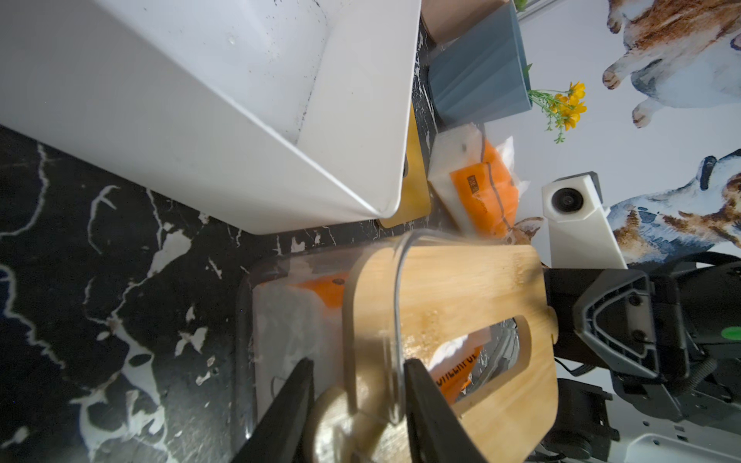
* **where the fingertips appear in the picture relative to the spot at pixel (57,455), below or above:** above
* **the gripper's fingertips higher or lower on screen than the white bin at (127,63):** lower
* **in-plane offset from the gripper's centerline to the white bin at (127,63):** 4.9 cm to the left; 9.2 cm up
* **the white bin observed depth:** 5.4 cm
